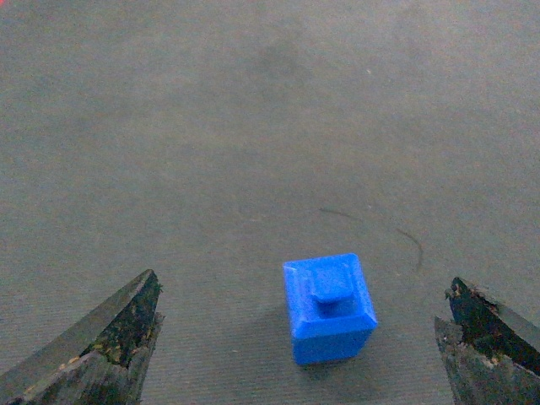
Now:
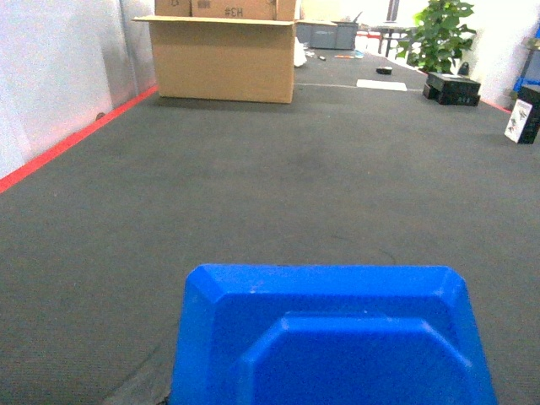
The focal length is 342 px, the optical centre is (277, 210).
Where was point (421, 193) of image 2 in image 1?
[450, 102]
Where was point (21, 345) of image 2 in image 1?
out of view
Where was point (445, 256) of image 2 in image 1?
[500, 230]
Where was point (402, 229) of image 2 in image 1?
[428, 180]
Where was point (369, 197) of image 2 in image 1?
[372, 121]
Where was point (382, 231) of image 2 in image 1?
[398, 189]
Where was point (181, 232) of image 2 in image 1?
[84, 237]
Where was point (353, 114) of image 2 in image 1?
out of view
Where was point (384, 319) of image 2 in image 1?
on the gripper
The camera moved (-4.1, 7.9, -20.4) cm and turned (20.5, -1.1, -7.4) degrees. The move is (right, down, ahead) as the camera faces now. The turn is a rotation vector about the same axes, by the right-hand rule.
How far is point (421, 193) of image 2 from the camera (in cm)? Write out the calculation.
Same point in image 1: (450, 102)
Lens distortion: small
With the camera's turn undone = (450, 102) rotated by (-20.5, 1.1, 7.4) degrees = (457, 250)
Shift in y = 250 - 193 = 57 px
Pixels from centre = 250 - 210 = 40 px
Depth = (focal length · move down - pixels from centre · move ahead) / shift = (342 · 7.9 - 40 · (-20.4)) / 57 = (2701.8 - (-816)) / 57 = 3517.8 / 57 = 61.7 cm
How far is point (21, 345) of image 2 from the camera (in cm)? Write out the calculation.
Same point in image 1: out of view, so can't triangulate
Depth by eye ≈ 32.9 cm
